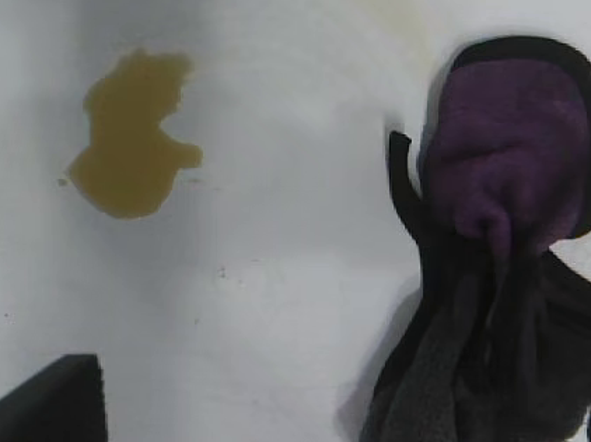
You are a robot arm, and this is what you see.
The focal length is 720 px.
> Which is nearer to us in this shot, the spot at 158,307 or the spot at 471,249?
The spot at 471,249.
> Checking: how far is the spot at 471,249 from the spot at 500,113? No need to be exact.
Around 49mm.
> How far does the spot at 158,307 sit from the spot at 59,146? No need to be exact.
Around 79mm.
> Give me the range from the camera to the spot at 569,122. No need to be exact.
Around 245mm.
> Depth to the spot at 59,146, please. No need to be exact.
Around 306mm.
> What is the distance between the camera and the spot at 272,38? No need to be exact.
Around 280mm.
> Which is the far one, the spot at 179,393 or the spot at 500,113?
The spot at 179,393.
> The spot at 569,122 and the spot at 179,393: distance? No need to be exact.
Around 183mm.
